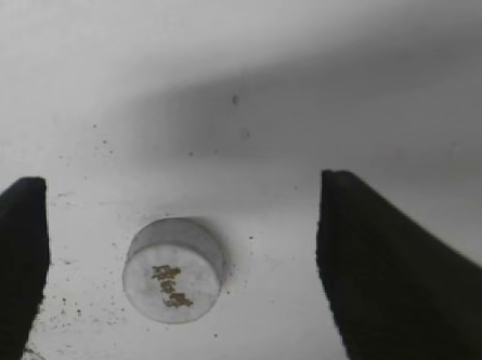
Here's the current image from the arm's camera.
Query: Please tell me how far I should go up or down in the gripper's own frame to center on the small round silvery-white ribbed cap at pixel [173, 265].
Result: For the arm to point straight at the small round silvery-white ribbed cap at pixel [173, 265], its up/down shift in the end effector's frame is 3.2 cm down.
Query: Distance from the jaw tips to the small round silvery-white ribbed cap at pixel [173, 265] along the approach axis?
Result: Along where the gripper points, the separation between its tips and the small round silvery-white ribbed cap at pixel [173, 265] is 2.0 cm.
